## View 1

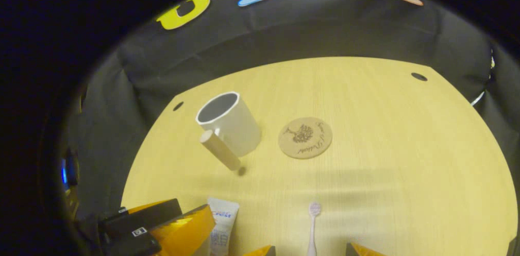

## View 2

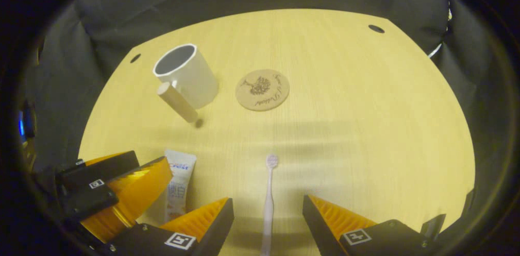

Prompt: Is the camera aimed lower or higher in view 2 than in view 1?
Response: lower

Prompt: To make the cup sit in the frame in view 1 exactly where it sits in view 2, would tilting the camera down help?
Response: yes

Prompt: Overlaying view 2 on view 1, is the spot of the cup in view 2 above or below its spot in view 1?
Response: above

